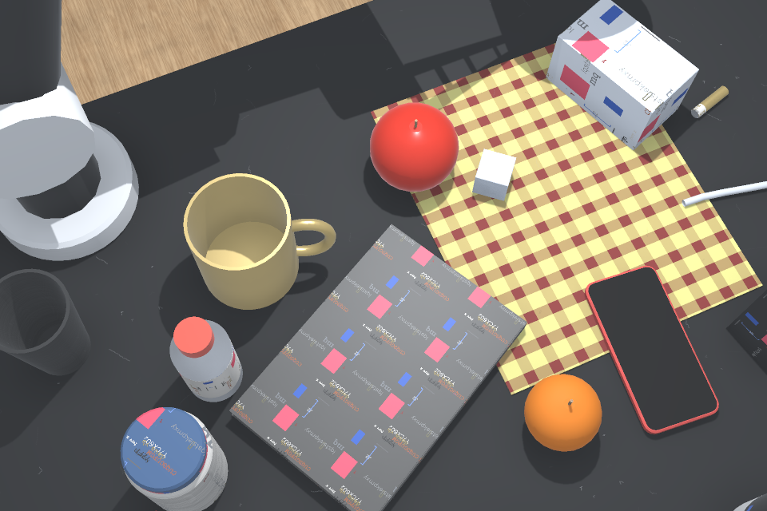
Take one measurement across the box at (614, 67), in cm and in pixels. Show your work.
Real size ≈ 13.3 cm
Endpoints: (567, 28), (671, 114)
Size in the image = √((671 - 567)² + (114 - 28)²) = 135 px
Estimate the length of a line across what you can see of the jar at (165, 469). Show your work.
Real size ≈ 6.6 cm
Endpoints: (142, 493), (206, 428)
Size in the image = √((206 - 142)² + (493 - 428)²) = 91 px
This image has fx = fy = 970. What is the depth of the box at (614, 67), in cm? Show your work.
Distance from the camera = focal length × real size / size in the image = 970 × 13.3 / 135 = 95.6 cm
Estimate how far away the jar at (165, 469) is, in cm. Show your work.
Distance from the camera = focal length × real size / size in the image = 970 × 6.6 / 91 = 70.4 cm
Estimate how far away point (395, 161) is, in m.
0.879
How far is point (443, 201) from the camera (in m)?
0.933
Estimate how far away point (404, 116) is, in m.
0.883
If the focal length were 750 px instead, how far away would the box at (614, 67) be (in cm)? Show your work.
Distance from the camera = focal length × real size / size in the image = 750 × 13.3 / 135 = 73.9 cm
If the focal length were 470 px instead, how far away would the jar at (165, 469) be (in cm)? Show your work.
Distance from the camera = focal length × real size / size in the image = 470 × 6.6 / 91 = 34.1 cm
